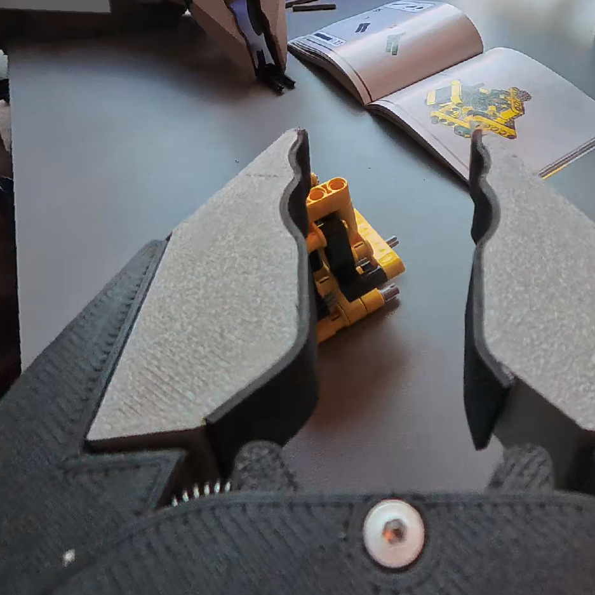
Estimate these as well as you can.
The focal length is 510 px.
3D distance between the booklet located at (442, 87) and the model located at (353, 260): 16.0 cm.
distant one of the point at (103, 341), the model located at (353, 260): The model located at (353, 260).
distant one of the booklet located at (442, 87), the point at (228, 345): The booklet located at (442, 87).
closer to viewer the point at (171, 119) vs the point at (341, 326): The point at (341, 326).
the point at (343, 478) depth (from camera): 18.3 cm.
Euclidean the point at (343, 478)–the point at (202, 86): 29.0 cm.
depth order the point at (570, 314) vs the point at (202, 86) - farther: The point at (202, 86).
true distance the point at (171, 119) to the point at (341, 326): 21.2 cm.
